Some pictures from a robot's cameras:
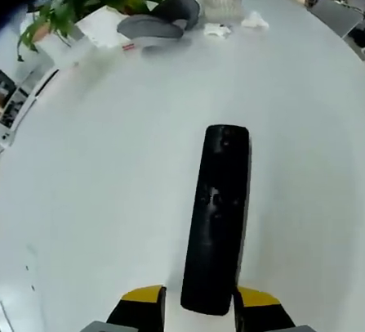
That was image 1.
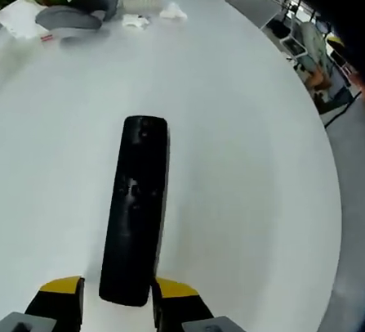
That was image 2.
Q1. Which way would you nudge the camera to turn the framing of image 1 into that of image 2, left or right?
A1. right

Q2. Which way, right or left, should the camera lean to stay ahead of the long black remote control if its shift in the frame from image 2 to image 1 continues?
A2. right

